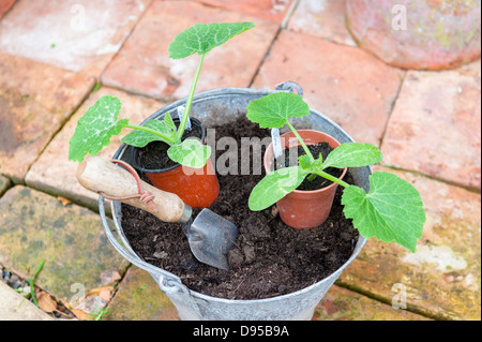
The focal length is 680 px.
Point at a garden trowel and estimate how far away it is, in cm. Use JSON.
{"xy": [161, 206], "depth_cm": 71.0}
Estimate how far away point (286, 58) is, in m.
1.111
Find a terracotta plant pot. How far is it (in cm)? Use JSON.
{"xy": [300, 199], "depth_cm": 75.1}
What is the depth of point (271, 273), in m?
0.768
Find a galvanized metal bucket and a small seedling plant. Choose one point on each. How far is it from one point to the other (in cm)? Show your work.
Galvanized metal bucket: pixel (214, 306), depth ≈ 72.7 cm
Small seedling plant: pixel (165, 128), depth ≈ 73.8 cm
Gap in the image plane ≈ 19.8 cm
Depth gap = 73.8 - 72.7 = 1.1 cm
Distance = sqrt(gap in the image plane^2 + depth gap^2) = sqrt(19.8^2 + 1.1^2) = 19.8 cm
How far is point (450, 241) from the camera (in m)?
0.950
